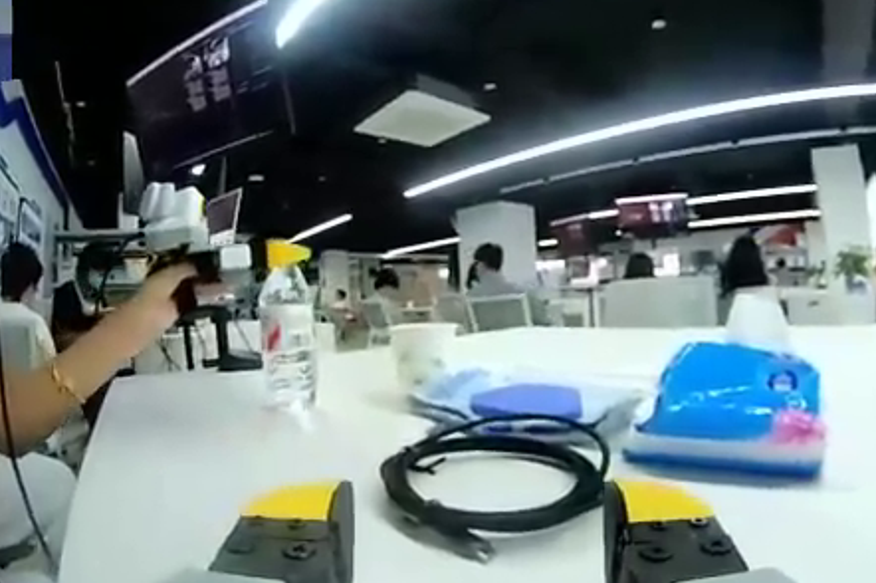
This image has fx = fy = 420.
Width of the white cup @ column 421, row 346 please. Answer: 5.5 centimetres
From the camera, how far is the blue tissue pack @ column 734, row 409? Answer: 20.6 centimetres
What distance is the white cup @ column 421, row 346 from the camera at? Answer: 43.4 centimetres
